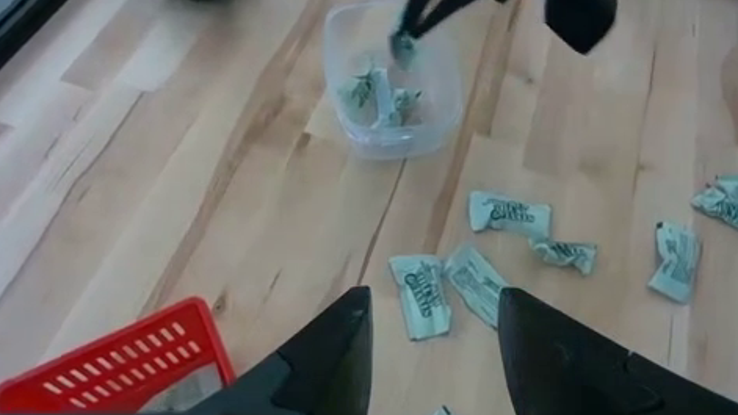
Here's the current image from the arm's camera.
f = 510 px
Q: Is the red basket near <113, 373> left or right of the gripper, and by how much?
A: Left 0.170 metres.
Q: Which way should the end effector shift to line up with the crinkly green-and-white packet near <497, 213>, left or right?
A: Right.
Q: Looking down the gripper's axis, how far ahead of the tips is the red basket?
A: Roughly 0.145 metres.
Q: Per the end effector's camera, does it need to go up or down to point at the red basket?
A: Down.
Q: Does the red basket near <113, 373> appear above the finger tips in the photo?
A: No.
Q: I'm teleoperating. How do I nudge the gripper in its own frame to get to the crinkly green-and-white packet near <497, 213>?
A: Right 0.066 metres / down 0.066 metres / forward 0.253 metres.
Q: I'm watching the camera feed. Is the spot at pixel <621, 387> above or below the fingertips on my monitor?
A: Below.
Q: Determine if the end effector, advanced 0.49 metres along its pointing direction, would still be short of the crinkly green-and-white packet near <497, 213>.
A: No.
